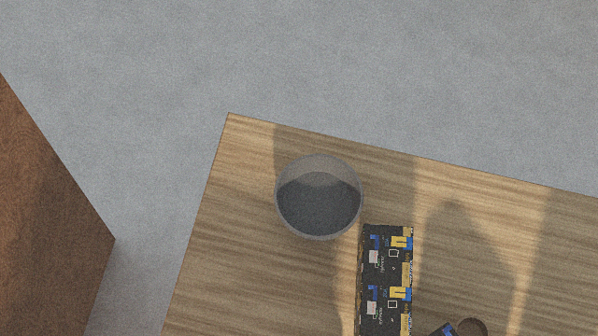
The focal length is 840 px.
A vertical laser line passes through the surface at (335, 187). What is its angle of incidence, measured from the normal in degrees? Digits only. 0
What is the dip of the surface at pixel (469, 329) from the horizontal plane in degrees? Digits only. 0
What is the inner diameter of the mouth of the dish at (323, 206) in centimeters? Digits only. 8.9
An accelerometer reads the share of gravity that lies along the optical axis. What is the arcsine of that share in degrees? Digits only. 69
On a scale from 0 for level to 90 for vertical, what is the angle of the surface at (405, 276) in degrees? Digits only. 0
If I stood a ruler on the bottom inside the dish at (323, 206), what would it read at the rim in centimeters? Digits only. 3.0
